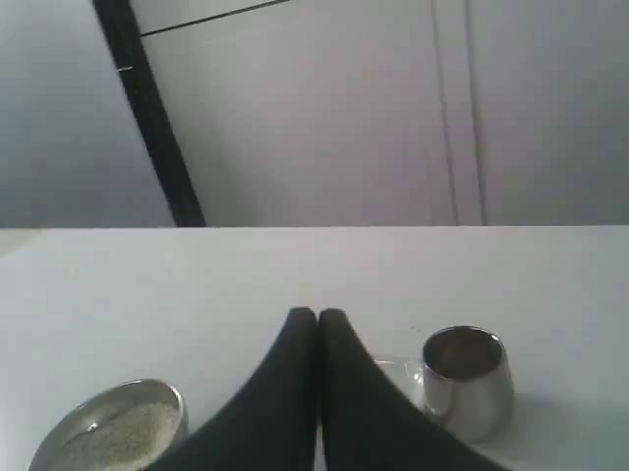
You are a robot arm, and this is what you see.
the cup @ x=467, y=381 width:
7cm
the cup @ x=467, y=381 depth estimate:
40cm
